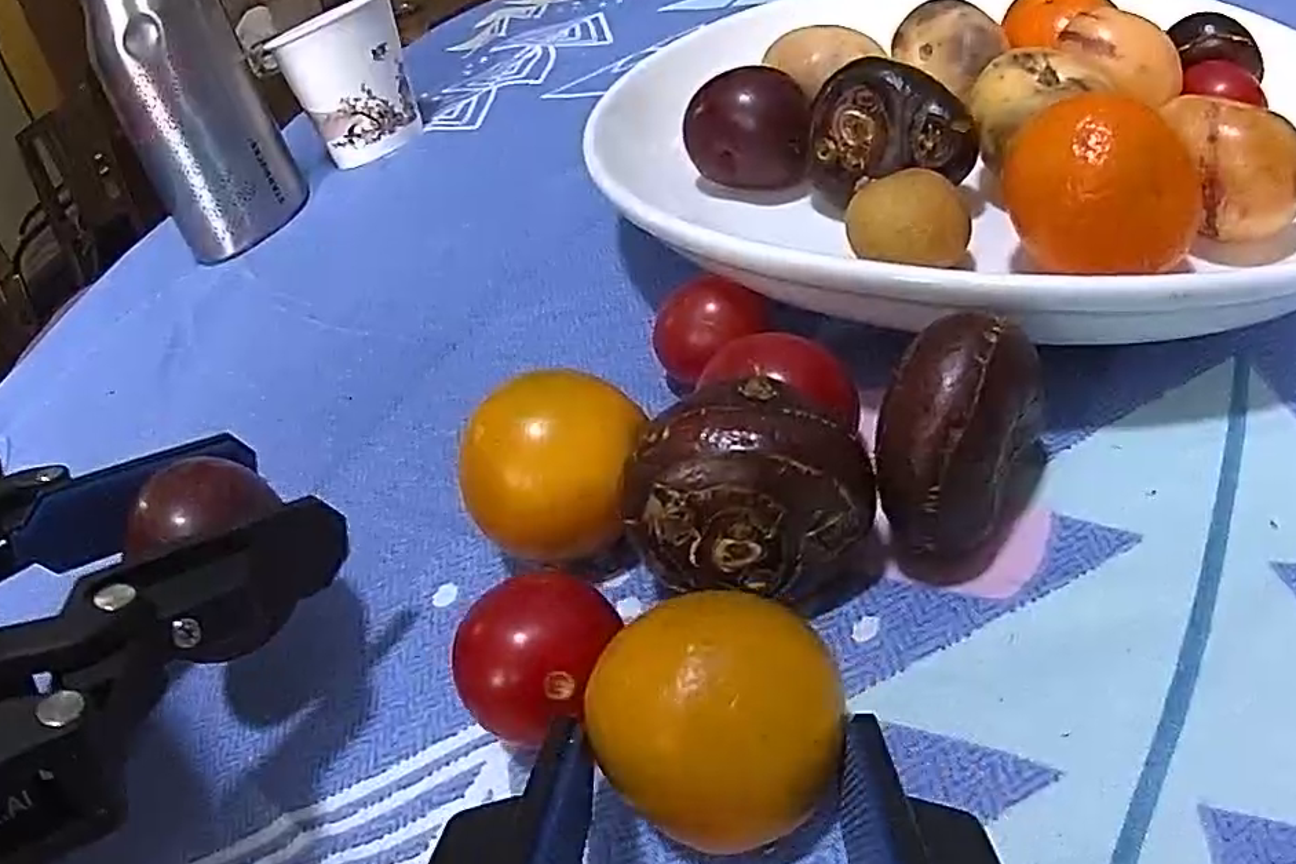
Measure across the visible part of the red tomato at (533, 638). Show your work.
Physical size: about 2.9 cm
Edges: (492, 732), (564, 571)
Apparent size = sqrt((564 - 492)^2 + (732 - 571)^2) = 176 px
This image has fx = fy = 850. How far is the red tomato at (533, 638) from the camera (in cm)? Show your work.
Depth = focal length * physical size / apparent size = 850 * 2.9 / 176 = 14.0 cm
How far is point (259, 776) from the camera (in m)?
0.154
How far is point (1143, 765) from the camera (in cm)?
11.9
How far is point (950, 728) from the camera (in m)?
0.132
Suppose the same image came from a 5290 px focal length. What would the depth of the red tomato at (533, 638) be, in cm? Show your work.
Depth = focal length * physical size / apparent size = 5290 * 2.9 / 176 = 87.2 cm
